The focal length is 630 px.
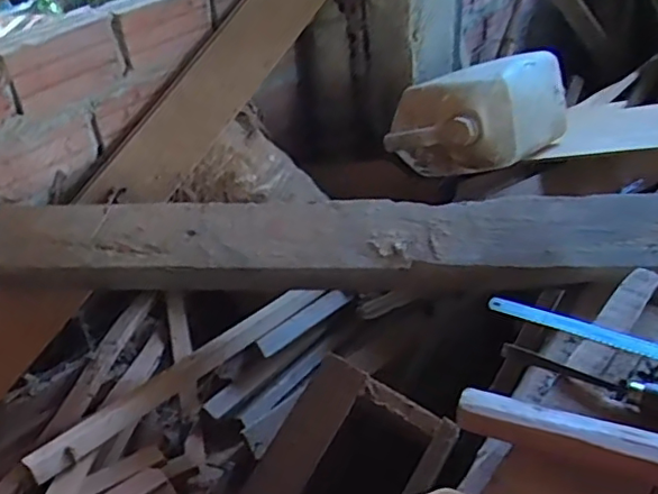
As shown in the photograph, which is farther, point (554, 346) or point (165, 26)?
point (165, 26)

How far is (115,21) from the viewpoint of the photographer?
0.964 metres

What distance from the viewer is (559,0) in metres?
1.947

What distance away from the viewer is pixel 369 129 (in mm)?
1343

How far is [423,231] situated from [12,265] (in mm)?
548

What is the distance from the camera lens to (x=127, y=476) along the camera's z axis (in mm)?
772

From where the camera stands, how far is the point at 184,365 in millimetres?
874

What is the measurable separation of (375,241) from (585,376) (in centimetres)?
32.5

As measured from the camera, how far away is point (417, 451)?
3.491 feet

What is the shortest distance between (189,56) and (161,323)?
457 millimetres

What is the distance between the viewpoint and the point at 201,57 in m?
1.099

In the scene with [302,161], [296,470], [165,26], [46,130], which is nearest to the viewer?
[296,470]

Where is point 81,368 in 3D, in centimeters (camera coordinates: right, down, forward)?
(-37.1, 18.2, 94.7)

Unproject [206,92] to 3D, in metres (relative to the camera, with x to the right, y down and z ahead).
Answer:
(-0.217, -0.272, 1.117)

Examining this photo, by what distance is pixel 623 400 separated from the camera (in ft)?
2.006

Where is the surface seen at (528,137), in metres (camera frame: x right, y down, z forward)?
(0.363, -0.200, 1.154)

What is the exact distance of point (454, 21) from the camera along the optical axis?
4.309 ft

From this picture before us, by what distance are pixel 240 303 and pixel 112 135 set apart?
0.342 metres

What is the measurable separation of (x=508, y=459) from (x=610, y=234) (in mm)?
414

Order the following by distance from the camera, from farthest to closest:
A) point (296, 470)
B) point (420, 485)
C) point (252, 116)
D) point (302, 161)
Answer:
point (302, 161) > point (252, 116) > point (296, 470) > point (420, 485)

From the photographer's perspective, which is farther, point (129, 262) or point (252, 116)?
point (252, 116)

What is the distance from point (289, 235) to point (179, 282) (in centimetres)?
16.5
